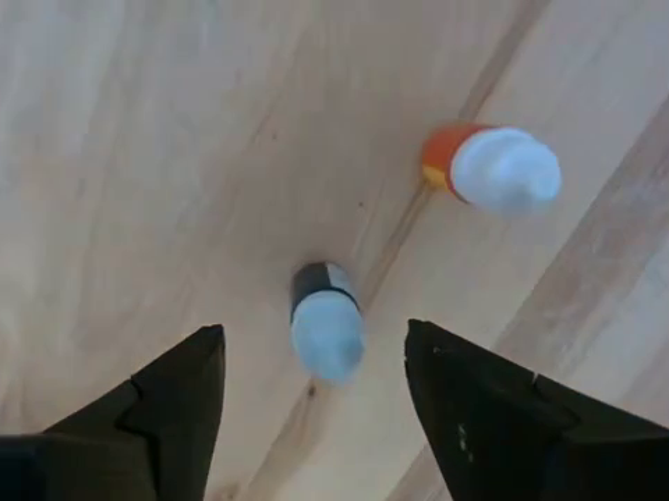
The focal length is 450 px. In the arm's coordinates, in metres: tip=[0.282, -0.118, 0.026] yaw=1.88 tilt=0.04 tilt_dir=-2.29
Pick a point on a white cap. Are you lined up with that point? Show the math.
White cap: pixel (506, 167)
Spot straight below the gripper: (311, 333)
Error right in the picture ≈ 0.039 m
Error up in the picture ≈ 0.040 m
Picture right, in the arm's axes = (cos(yaw), sin(yaw)) = (cos(1.88), sin(1.88)) = (-0.304, 0.953)
Picture up, in the arm's axes = (-sin(yaw), cos(yaw)) = (-0.953, -0.304)
Move = error right × picture right + error up × picture up = 0.039 × (-0.304, 0.953) + 0.040 × (-0.953, -0.304) = (-0.050, 0.025) m
New position = tip + move = (0.282, -0.118) + (-0.050, 0.025) = (0.232, -0.093) m
Distance to move = √((-0.050)² + 0.025²) = 0.056 m
Lined up (within 0.02 m)? 0.056 ≥ 0.02, so no
